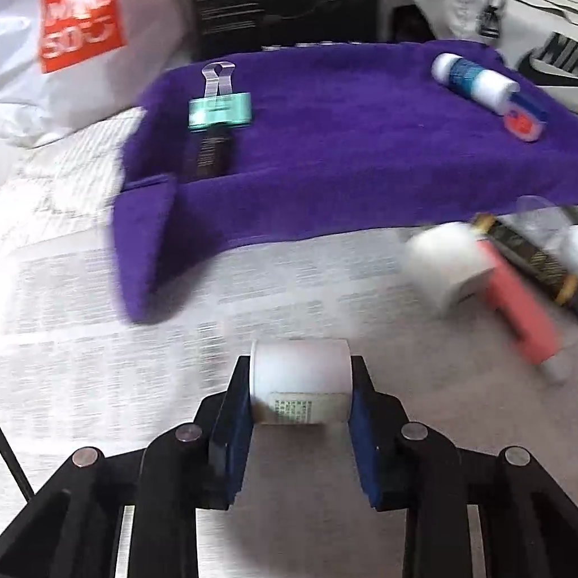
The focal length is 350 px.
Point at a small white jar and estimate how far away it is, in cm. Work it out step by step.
Location: (297, 384)
Opposite edges: (248, 382), (352, 382)
Size in the image = 352 - 248 = 104 px
Physical size: about 3.1 cm
Distance from the camera = focal length * physical size / size in the image = 350 * 3.1 / 104 = 10.4 cm
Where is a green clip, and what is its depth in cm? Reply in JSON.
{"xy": [221, 112], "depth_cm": 23.4}
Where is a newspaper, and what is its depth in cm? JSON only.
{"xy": [78, 338], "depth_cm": 14.1}
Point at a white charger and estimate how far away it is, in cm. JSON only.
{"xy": [442, 264], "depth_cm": 12.7}
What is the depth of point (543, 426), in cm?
10.3
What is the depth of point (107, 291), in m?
0.157
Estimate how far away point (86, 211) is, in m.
0.204
